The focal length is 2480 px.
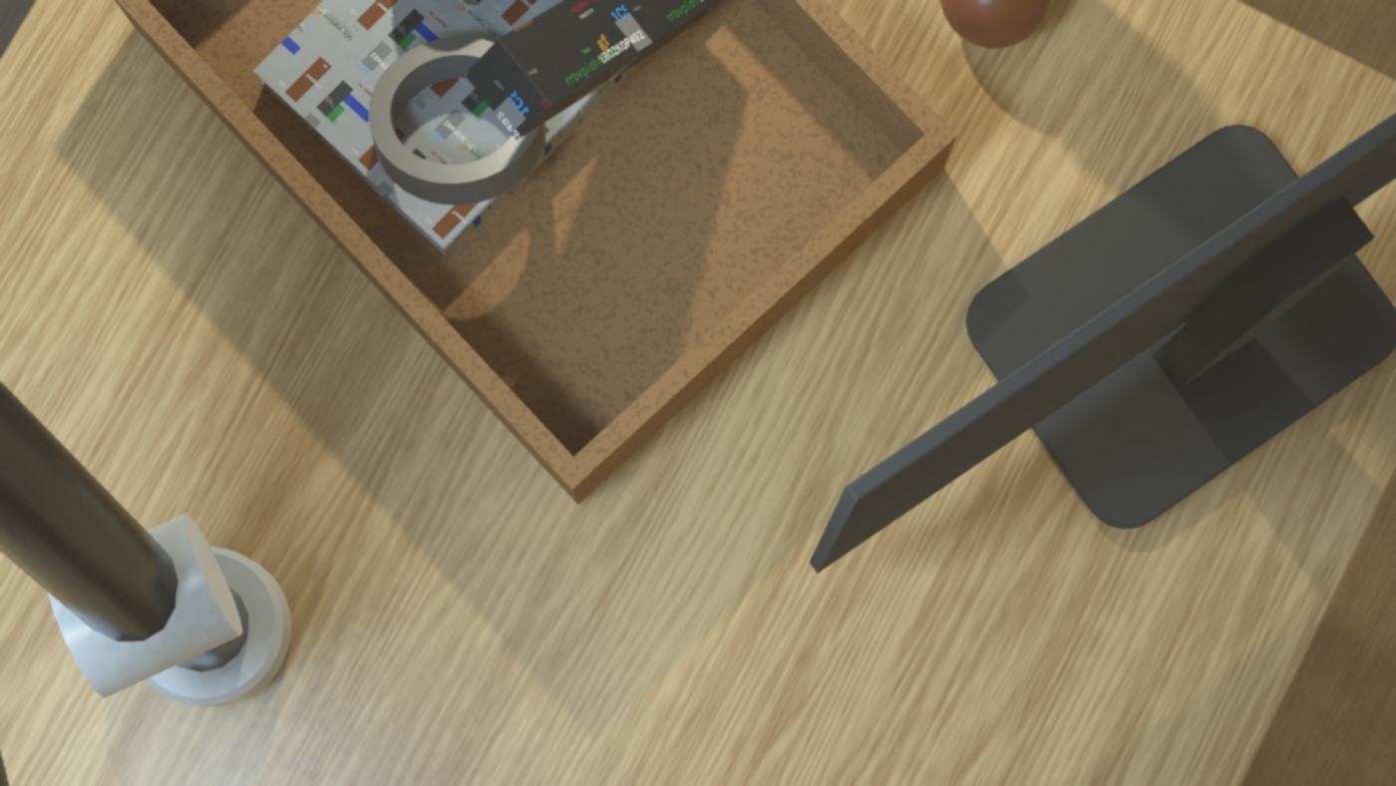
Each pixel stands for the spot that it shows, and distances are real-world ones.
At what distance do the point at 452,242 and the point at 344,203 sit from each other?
0.077 meters

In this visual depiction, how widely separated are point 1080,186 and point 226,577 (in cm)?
55.6

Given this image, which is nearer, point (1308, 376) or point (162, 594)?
point (162, 594)

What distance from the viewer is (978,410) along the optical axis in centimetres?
103.8

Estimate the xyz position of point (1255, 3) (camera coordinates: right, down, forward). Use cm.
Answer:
(54.4, -38.0, 242.0)

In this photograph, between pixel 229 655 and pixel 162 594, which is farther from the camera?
pixel 229 655

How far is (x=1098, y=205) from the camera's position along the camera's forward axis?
1.494 meters

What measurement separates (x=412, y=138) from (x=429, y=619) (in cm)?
28.5

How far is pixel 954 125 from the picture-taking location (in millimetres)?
1502

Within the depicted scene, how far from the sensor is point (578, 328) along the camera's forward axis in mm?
1479

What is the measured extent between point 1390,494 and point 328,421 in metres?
1.235

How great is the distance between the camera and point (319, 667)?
144.9cm

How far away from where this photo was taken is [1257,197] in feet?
4.872

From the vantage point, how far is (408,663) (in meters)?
1.449

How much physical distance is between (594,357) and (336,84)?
0.224 meters

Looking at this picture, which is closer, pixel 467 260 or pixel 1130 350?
pixel 1130 350

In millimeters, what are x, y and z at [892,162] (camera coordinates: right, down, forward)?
(118, -139, 1495)

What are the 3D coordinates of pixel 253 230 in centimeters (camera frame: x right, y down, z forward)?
(-26.7, -9.7, 149.1)

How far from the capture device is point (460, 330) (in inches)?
58.20

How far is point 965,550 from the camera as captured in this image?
146.1cm

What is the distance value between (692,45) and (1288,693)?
1094mm
